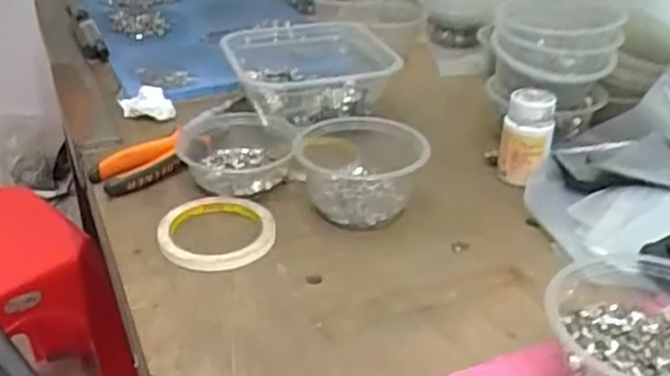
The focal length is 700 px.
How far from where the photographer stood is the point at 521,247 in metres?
0.59

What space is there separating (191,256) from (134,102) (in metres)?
0.29

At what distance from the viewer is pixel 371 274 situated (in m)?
0.55

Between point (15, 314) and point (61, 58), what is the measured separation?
0.37 metres

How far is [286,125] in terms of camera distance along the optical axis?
0.69 meters

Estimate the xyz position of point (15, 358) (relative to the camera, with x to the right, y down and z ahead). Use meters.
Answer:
(-0.348, 0.185, 0.744)

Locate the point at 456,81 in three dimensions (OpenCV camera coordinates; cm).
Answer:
(15.3, -13.5, 89.1)

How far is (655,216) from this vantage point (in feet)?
1.98

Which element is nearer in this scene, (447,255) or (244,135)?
(447,255)

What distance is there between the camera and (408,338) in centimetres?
48.6

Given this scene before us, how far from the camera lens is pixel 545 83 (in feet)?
2.18

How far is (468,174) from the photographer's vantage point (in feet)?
2.34

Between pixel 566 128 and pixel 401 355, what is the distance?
331 millimetres

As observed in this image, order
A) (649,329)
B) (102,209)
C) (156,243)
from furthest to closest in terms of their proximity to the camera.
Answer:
(102,209) → (156,243) → (649,329)

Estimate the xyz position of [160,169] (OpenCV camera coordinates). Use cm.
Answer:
(-16.5, -1.7, 65.1)

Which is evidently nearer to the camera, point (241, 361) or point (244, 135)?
point (241, 361)

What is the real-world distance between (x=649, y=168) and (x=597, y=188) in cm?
5.0

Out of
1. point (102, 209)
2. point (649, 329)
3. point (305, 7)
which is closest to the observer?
point (649, 329)

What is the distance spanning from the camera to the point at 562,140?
690 mm

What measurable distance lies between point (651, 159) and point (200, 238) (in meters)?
0.41

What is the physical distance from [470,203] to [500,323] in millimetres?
175

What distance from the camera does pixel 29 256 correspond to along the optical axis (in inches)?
39.55

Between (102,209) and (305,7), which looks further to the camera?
(305,7)
